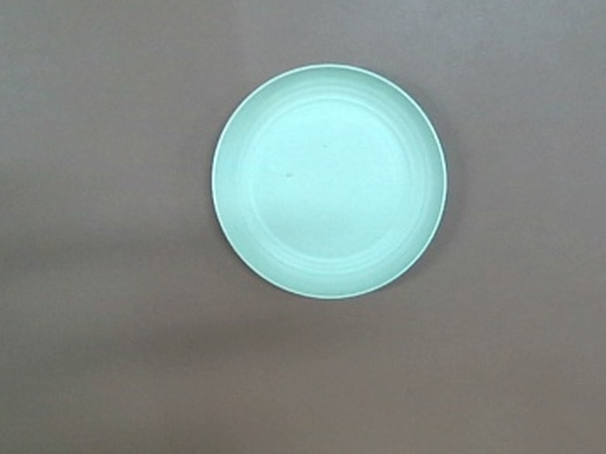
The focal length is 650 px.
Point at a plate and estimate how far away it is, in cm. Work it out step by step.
Position in the image: (329, 164)
Edges: (212, 181), (444, 181)
Span in pixels = 444 - 212 = 232 px
Real span ≈ 22.5 cm
Depth = focal length × real span / span in pixels = 650 × 22.5 / 232 = 63.0 cm
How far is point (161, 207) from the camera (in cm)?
64.6
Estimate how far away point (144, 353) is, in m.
0.684
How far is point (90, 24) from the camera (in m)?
0.601
